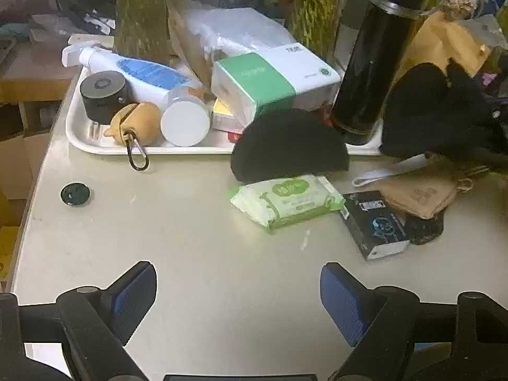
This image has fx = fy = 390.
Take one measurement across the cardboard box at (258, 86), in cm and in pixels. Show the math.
Real size ≈ 14.8 cm
Edge pixels: (216, 96), (333, 69)
Size in pixels = sqrt((333 - 216)^2 + (96 - 69)^2) = 120 px
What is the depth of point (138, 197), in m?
0.386
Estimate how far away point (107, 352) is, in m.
0.068
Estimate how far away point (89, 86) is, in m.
0.438
